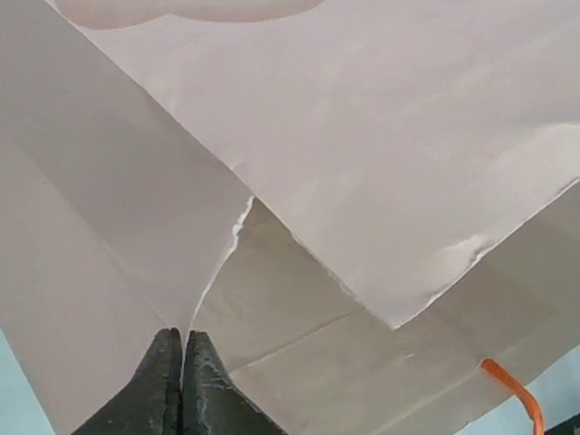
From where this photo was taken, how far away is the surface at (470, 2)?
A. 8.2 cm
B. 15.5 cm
B.
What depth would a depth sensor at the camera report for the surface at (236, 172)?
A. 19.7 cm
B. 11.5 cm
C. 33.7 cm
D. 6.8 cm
B.
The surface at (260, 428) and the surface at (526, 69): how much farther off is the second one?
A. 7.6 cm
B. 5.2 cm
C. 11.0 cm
B.
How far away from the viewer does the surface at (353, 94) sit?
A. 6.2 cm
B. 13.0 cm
B.
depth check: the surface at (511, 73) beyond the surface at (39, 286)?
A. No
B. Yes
A.
